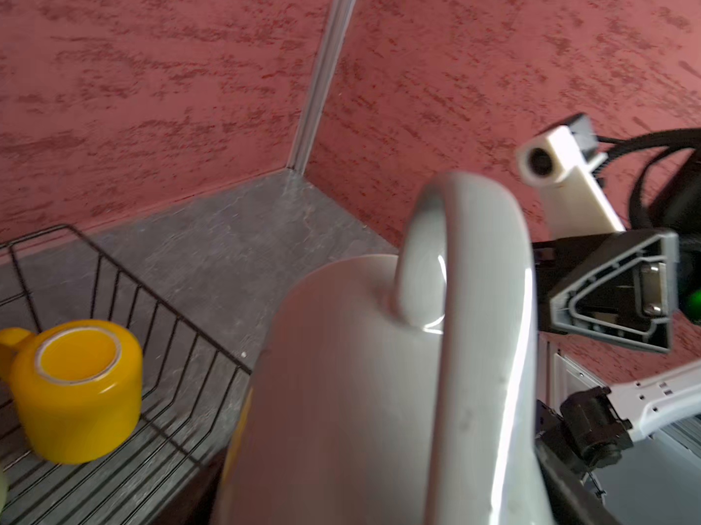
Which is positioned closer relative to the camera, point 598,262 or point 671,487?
point 598,262

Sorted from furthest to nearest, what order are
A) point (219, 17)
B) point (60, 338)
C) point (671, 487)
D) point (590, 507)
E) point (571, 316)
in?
1. point (671, 487)
2. point (219, 17)
3. point (60, 338)
4. point (571, 316)
5. point (590, 507)

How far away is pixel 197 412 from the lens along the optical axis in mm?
398

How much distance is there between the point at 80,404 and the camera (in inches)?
10.35

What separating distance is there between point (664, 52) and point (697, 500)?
2.556 feet

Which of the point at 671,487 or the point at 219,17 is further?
the point at 671,487

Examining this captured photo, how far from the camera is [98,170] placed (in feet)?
1.652

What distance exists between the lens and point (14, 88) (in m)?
0.381

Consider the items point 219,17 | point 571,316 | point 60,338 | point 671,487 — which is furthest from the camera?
point 671,487

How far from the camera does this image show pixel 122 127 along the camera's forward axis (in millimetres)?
495

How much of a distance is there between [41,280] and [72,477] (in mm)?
241

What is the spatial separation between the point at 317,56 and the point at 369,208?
34.1 centimetres

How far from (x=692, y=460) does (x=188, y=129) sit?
1201 mm

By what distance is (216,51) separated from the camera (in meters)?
0.547

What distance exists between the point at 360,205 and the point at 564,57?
1.694ft

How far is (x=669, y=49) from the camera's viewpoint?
49.6 centimetres

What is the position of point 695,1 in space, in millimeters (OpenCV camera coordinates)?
(520, -369, 465)

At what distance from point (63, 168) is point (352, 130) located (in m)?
0.549

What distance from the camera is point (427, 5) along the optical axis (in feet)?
2.114

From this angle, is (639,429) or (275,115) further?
(275,115)

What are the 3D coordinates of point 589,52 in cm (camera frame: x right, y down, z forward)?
(41.3, -34.0, 54.7)

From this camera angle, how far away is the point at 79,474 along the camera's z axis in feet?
1.065

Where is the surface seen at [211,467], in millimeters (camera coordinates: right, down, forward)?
(-38, 53, 94)
